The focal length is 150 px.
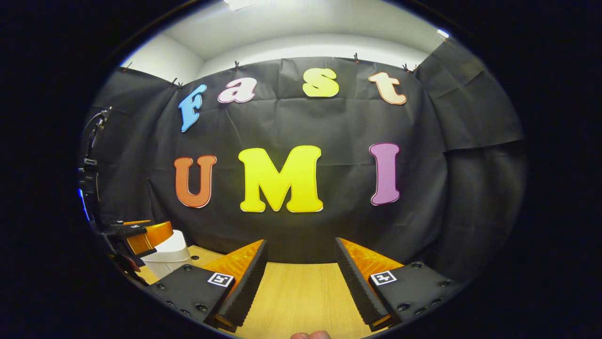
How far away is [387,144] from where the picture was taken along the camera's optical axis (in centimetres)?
59.6

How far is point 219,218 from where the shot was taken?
0.626 m

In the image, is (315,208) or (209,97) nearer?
(315,208)

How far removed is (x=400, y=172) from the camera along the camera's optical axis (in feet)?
1.925

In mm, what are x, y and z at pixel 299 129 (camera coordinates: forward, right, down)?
(650, -11, -232)

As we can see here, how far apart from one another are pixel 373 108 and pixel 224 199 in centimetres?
89.1

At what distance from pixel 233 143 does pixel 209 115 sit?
29.4cm

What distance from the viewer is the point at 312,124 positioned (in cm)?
64.9

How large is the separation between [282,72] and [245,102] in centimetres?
31.4

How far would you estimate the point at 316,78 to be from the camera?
0.679 meters

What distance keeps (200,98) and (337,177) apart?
40.03 inches

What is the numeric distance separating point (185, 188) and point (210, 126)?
41.4cm

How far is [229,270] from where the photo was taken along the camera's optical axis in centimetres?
7.9

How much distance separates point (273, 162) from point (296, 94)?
42.4cm

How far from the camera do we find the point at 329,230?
611 mm

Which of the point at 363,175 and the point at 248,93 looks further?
the point at 248,93

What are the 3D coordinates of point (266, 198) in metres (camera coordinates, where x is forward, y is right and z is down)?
(0.626, -0.153, 0.118)

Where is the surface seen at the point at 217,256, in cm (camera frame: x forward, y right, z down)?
(63.6, -48.4, 53.9)

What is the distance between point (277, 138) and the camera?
651mm

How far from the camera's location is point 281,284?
18.96 inches

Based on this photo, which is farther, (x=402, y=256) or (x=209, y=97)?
(x=209, y=97)
